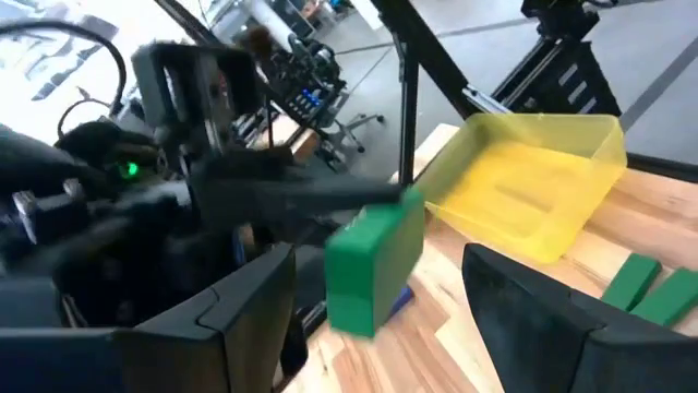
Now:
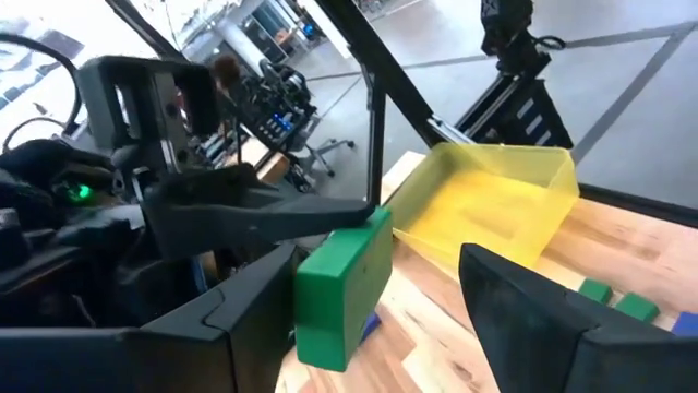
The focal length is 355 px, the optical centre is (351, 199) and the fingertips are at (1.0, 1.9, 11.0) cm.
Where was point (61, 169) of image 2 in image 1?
[112, 149]
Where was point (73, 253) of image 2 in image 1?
[128, 225]
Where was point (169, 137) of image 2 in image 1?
[213, 118]
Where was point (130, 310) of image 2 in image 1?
[178, 278]
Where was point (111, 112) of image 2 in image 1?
[162, 97]
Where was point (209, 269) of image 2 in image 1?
[248, 242]
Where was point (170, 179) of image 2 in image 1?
[213, 158]
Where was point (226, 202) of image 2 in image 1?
[263, 179]
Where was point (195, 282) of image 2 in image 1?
[235, 254]
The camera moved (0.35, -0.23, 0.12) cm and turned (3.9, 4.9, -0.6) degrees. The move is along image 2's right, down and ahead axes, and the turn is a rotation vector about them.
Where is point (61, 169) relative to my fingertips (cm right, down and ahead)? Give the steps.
In image 1: (112, 149)
Lens distortion: small
Corrected for the turn = (112, 149) rotated by (-3.9, -4.9, 0.6) degrees = (68, 168)
Parallax in x = 68 - 61 = 7 px, too small to triangulate
Depth by eye ~ 20.6 cm
Right of the camera ~ -17.1 cm
Down from the camera ~ -1.8 cm
Offset = (right, down, depth) - fingertips = (-17.1, -1.8, 20.6) - (1.0, 1.9, 11.0) = (-18.1, -3.7, 9.6) cm
Between the fingers? no
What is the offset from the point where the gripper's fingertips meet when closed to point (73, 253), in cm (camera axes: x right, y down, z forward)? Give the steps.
In image 1: (128, 225)
Lens distortion: small, but the point shifts too little to triangulate reliably
Depth by eye ~ 14.1 cm
Right of the camera ~ -11.2 cm
Down from the camera ~ 2.2 cm
Offset = (right, down, depth) - fingertips = (-11.2, 2.2, 14.1) - (1.0, 1.9, 11.0) = (-12.2, 0.3, 3.1) cm
Between the fingers? no
